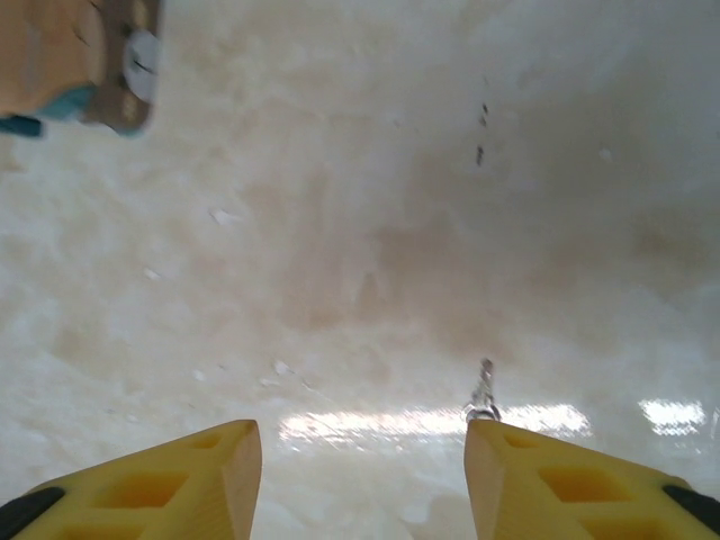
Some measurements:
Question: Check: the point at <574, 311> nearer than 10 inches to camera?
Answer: yes

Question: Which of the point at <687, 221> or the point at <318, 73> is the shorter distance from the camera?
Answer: the point at <687, 221>

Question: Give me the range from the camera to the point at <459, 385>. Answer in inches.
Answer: 6.6 inches

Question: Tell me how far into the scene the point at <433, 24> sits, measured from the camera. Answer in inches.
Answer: 6.2 inches

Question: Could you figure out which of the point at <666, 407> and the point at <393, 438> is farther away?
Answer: the point at <393, 438>

